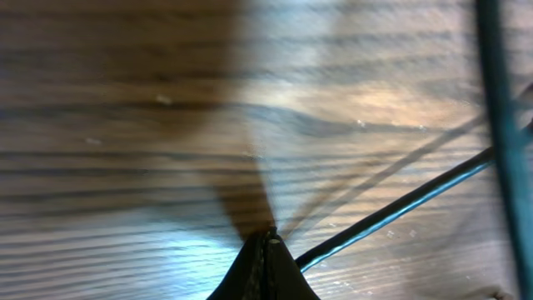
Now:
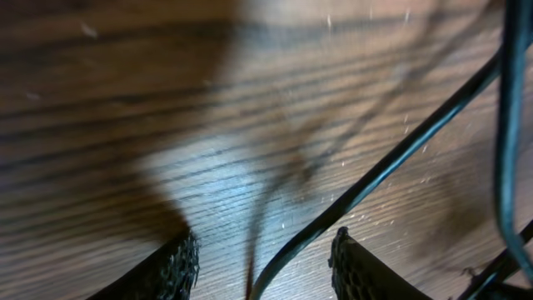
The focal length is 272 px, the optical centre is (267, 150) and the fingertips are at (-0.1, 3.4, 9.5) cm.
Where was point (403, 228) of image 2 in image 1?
[378, 299]
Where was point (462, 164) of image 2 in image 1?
[440, 250]
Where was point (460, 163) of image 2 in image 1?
[439, 250]
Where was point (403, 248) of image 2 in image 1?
out of view
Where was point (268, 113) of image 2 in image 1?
[289, 186]
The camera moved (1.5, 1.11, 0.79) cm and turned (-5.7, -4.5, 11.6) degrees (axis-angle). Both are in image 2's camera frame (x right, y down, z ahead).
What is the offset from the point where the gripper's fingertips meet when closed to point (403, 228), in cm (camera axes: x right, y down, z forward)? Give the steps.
Match in image 1: (378, 299)
Lens distortion: small
Without the rotation = (378, 299) rotated by (5.7, 4.5, -11.6) degrees = (423, 244)
Disparity in x = 423 − 403 = 20 px
Pixels from centre = 423 − 267 = 156 px
Depth = (focal length × move right − pixels from centre × move ahead) ÷ disparity = (272 × 1.5 − 156 × 0.79) ÷ 20 = (408 − 123.24) ÷ 20 = 284.76 ÷ 20 = 14.2 cm
Right of the camera = (x − centre x) × depth ÷ focal length = (403 − 267) × 14.2 ÷ 272 = 7.1 cm
Down from the camera = (y − centre y) × depth ÷ focal length = (228 − 150) × 14.2 ÷ 272 = 4.1 cm
Offset = (right, down, depth) − fingertips = (7.1, 4.1, 14.2) − (-0.1, 3.4, 9.5) = (7.2, 0.7, 4.7) cm
Would closing now pinch that exact spot? no
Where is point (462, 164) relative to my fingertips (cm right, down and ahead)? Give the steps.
Match in image 1: (440, 250)
Lens distortion: small
Without the rotation = (440, 250) rotated by (5.7, 4.5, -11.6) degrees = (481, 186)
Disparity in y = 186 − 164 = 22 px
Pixels from centre = 186 − 150 = 36 px
Depth = (focal length × move down − pixels from centre × move ahead) ÷ disparity = (272 × 1.11 − 36 × 0.79) ÷ 22 = (301.92 − 28.44) ÷ 22 = 273.48 ÷ 22 = 12.4 cm
Right of the camera = (x − centre x) × depth ÷ focal length = (462 − 267) × 12.4 ÷ 272 = 8.9 cm
Down from the camera = (y − centre y) × depth ÷ focal length = (164 − 150) × 12.4 ÷ 272 = 0.6 cm
Offset = (right, down, depth) − fingertips = (8.9, 0.6, 12.4) − (-0.1, 3.4, 9.5) = (9.0, -2.8, 2.9) cm
Would closing now pinch that exact spot? no
